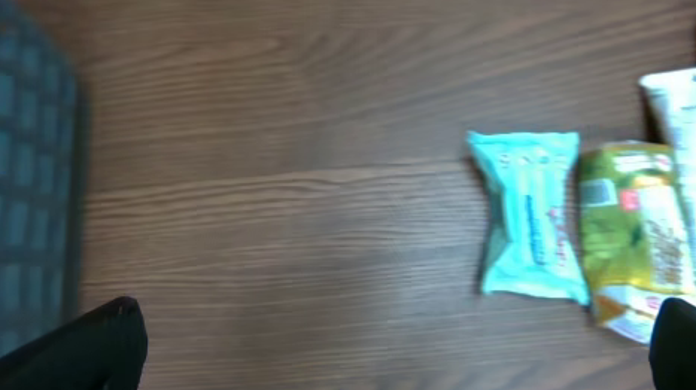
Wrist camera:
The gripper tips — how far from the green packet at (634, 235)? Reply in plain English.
Distance from the fingertips to the green packet at (634, 235): 31 centimetres.
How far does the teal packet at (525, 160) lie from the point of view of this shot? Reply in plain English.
The depth of the teal packet at (525, 160) is 36 centimetres.
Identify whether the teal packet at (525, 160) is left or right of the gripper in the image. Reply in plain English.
To grasp the teal packet at (525, 160), the jaws have to slide right.
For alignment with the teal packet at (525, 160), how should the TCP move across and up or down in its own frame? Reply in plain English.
The sideways and vertical offset from the gripper's axis to the teal packet at (525, 160) is 10 centimetres right and 9 centimetres down.
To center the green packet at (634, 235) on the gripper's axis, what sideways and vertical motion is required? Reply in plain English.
Aligning the claw with the green packet at (634, 235) in the end effector's frame takes 18 centimetres right and 13 centimetres down.
